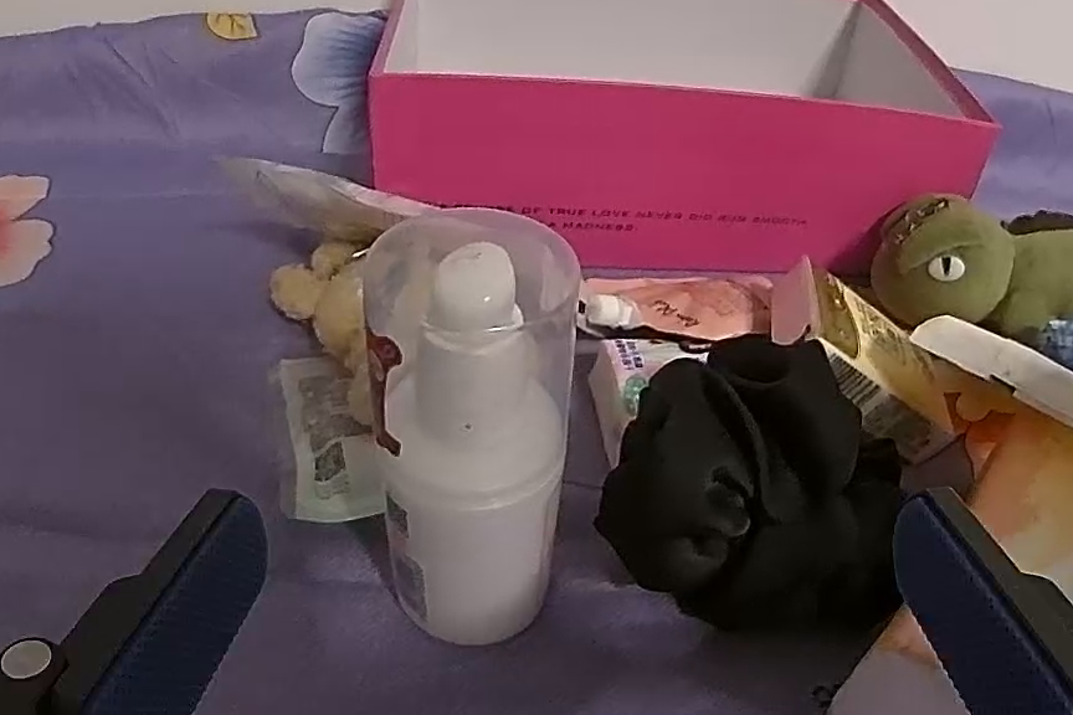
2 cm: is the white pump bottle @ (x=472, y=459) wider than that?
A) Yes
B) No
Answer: A) Yes
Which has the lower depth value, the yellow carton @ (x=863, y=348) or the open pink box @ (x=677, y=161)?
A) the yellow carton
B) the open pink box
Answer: A) the yellow carton
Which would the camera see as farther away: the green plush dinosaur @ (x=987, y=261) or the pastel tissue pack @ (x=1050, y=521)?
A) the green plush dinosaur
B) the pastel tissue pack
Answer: A) the green plush dinosaur
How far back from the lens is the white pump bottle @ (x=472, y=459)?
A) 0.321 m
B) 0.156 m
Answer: B) 0.156 m
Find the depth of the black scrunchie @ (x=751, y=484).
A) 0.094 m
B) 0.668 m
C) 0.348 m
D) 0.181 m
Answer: D) 0.181 m
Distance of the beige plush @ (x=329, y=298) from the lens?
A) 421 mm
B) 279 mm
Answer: B) 279 mm
